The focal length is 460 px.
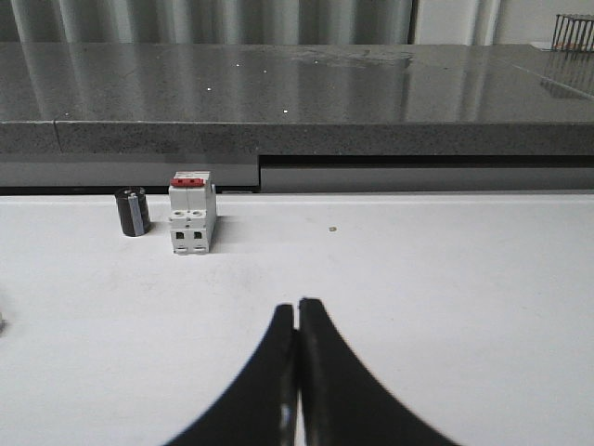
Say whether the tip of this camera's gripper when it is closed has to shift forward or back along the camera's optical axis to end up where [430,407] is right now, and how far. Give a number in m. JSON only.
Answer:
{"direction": "forward", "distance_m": 0.189}

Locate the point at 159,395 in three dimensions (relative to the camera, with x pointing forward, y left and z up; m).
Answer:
(0.311, 0.091, -0.123)

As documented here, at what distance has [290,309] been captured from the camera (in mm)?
114

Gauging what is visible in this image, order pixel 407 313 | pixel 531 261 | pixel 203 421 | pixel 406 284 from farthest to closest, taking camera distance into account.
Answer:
pixel 531 261
pixel 406 284
pixel 407 313
pixel 203 421

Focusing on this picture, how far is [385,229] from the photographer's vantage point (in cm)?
51.1

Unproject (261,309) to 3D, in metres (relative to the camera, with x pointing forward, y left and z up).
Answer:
(0.390, 0.028, -0.083)

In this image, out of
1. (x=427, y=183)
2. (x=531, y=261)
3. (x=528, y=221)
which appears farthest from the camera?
(x=427, y=183)

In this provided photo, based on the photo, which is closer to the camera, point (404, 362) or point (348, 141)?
point (404, 362)

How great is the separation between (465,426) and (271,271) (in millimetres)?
210

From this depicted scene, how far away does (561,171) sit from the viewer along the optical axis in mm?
593

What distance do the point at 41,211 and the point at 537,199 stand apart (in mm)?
600

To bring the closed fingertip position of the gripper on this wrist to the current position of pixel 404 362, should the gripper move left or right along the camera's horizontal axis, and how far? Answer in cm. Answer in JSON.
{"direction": "right", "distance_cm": 7.8}

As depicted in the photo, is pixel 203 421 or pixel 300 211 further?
pixel 300 211

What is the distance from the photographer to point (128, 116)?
55.7 centimetres

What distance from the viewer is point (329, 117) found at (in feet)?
1.897

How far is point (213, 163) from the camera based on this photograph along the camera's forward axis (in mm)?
570

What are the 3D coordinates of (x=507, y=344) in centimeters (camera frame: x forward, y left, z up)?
(35.8, -16.5, -10.2)

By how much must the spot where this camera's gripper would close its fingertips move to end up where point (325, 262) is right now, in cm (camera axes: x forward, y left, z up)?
(33.6, -2.8, -1.8)

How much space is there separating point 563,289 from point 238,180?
37.2 centimetres

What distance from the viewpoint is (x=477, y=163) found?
59.4 cm

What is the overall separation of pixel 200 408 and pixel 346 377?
0.256 m

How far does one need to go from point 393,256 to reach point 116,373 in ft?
0.894

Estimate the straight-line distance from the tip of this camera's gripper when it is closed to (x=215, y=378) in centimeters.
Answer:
23.2

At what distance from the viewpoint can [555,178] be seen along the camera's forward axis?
597 mm

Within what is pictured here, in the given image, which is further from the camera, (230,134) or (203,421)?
(230,134)

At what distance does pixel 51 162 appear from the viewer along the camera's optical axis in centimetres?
56.3

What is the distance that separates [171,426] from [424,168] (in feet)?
1.403
